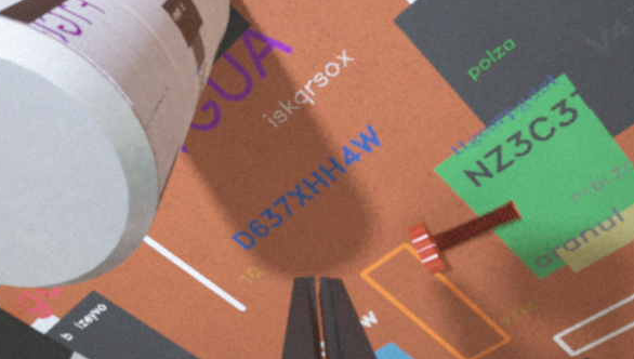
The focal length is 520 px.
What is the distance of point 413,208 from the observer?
0.821ft

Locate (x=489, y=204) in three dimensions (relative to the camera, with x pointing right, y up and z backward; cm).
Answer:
(8.0, -1.2, -25.1)

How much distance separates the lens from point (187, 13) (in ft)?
0.41

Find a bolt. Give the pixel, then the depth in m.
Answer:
(456, 236), 0.242 m

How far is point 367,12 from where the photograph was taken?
7.93 inches

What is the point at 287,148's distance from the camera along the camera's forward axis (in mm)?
230

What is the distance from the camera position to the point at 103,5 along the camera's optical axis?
91 millimetres

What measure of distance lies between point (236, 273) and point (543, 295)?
0.529ft

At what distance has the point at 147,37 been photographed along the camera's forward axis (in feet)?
0.32

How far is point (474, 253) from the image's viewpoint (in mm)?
267

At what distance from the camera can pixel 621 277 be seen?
27.9 cm

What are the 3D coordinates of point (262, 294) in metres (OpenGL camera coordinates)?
(-0.030, -0.062, -0.275)

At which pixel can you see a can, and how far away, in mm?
(38, 108), 74 mm
